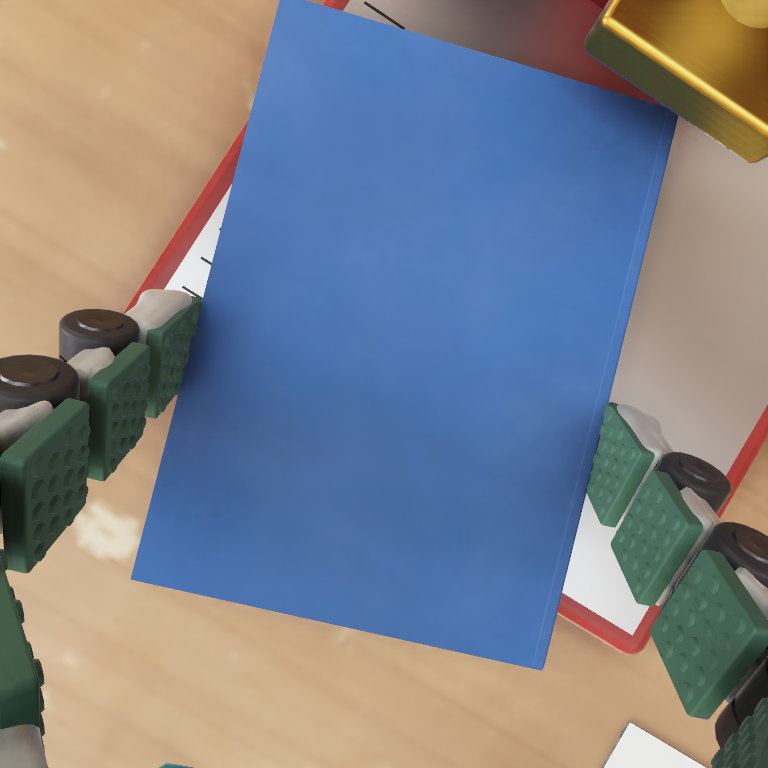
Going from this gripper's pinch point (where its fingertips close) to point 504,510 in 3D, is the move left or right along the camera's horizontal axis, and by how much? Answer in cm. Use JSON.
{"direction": "right", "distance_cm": 2.7}

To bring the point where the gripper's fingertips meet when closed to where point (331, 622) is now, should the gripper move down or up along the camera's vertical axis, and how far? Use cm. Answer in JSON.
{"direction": "down", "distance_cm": 5.5}

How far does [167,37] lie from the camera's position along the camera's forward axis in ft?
0.62

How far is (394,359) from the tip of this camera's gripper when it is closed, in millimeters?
10

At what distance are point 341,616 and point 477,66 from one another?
0.14 metres

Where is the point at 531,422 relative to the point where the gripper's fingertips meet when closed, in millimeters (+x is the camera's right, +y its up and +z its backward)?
(34, -6, -2)

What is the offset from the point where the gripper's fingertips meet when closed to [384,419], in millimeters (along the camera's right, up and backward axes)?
(-3, -5, 1)

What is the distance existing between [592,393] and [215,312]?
97 millimetres

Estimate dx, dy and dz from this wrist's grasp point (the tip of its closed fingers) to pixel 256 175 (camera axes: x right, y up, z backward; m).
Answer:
(-0.035, 0.055, 0.003)

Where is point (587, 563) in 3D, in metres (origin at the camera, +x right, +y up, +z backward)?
(0.062, -0.055, -0.182)

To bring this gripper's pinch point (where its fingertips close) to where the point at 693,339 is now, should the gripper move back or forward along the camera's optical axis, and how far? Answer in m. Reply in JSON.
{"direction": "forward", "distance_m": 0.035}

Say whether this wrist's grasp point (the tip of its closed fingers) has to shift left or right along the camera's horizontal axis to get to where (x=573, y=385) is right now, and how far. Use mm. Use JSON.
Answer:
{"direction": "right", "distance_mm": 45}

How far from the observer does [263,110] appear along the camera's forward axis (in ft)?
0.48

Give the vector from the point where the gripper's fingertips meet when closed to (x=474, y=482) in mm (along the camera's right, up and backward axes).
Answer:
(19, -21, -1)

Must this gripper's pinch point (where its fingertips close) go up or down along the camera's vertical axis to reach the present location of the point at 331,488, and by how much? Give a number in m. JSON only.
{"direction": "down", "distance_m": 0.022}

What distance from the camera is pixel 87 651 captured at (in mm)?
188

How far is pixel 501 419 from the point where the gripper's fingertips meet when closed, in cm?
2.7

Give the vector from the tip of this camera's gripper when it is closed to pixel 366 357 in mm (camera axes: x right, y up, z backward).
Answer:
(-8, 10, 1)

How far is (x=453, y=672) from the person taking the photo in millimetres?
197

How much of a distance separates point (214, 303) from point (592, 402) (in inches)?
3.86
